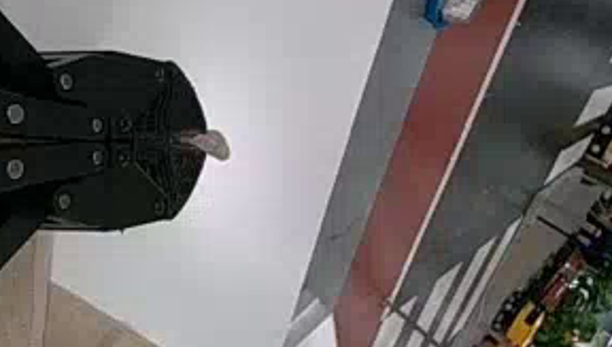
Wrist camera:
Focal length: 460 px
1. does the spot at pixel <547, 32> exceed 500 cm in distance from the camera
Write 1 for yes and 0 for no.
0
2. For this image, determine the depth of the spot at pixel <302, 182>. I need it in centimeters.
59.6
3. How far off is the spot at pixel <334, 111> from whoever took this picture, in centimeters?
56.0
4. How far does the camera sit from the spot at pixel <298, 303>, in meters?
2.582
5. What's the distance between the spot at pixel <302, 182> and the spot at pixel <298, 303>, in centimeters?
210.4
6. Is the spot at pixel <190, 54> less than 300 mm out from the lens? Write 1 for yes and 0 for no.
0
